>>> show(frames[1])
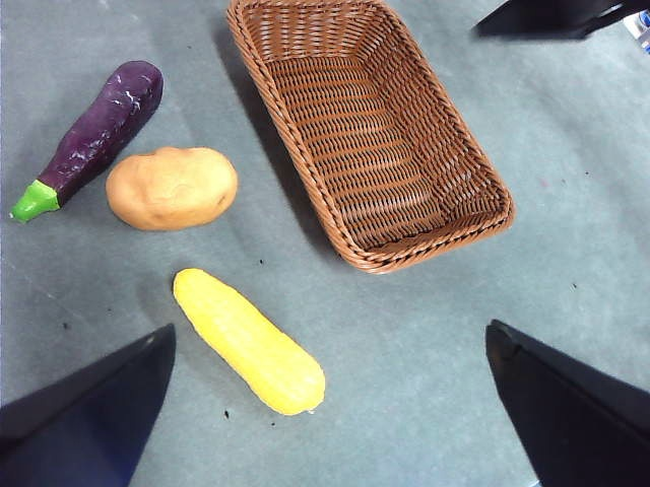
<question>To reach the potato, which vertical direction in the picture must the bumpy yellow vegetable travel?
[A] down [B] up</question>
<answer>[B]</answer>
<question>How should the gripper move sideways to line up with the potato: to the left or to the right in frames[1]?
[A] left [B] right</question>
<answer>[A]</answer>
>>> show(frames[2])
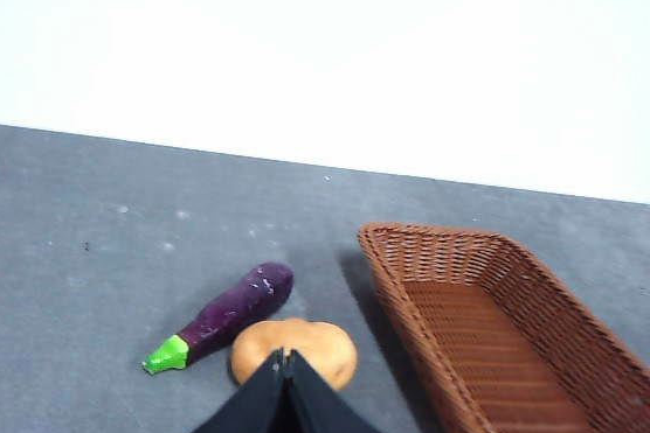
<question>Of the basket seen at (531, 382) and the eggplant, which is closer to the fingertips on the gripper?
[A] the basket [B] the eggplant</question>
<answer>[B]</answer>
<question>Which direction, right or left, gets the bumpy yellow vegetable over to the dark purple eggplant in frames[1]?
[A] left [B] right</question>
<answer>[A]</answer>
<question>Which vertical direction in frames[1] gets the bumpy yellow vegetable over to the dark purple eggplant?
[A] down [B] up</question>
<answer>[B]</answer>
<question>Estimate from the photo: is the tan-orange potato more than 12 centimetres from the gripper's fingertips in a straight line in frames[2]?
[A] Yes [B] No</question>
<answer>[A]</answer>
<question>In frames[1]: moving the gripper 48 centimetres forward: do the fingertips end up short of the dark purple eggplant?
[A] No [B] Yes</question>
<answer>[A]</answer>
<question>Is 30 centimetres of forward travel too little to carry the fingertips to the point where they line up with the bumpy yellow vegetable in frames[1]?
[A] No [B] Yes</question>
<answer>[A]</answer>
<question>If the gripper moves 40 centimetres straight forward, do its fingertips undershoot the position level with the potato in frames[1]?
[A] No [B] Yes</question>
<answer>[A]</answer>
